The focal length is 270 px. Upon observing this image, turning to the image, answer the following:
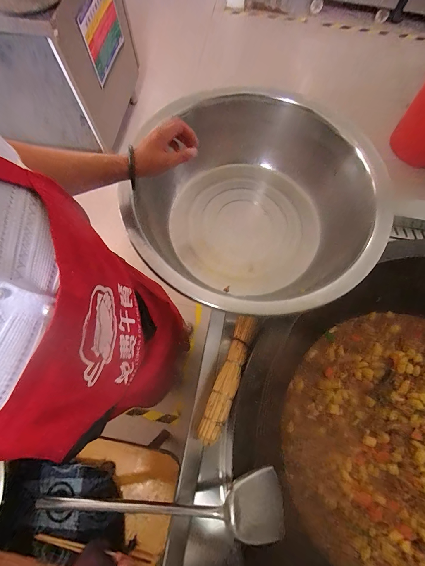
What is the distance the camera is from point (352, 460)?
0.719 meters

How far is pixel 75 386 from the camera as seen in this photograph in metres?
0.271

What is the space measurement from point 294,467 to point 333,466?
10.4cm

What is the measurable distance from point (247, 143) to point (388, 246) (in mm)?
488

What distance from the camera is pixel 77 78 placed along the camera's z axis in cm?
127.6

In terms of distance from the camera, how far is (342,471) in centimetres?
70.9

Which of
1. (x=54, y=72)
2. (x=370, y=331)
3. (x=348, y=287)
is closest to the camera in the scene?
(x=348, y=287)

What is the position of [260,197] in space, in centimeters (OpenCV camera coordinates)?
(13.9, -25.0, 77.6)

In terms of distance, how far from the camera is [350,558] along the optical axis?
2.111 ft

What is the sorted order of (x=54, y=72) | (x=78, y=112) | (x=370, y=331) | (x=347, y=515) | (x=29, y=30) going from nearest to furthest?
1. (x=347, y=515)
2. (x=370, y=331)
3. (x=29, y=30)
4. (x=54, y=72)
5. (x=78, y=112)

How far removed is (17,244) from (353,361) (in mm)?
863

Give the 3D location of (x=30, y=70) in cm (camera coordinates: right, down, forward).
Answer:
(-85.1, -99.7, 124.5)

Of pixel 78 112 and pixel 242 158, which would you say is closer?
pixel 242 158

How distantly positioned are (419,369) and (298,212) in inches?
22.89

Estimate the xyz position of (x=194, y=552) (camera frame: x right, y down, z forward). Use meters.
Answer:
(-0.042, 0.626, 0.616)

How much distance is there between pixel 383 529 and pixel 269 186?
93.9cm

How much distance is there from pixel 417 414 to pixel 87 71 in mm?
1925

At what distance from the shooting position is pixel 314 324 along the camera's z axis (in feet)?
2.663

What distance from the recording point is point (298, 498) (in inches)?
27.04

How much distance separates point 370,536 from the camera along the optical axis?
0.658 metres

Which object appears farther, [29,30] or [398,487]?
[29,30]

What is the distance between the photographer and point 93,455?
63.0 centimetres

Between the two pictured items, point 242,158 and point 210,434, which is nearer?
point 210,434
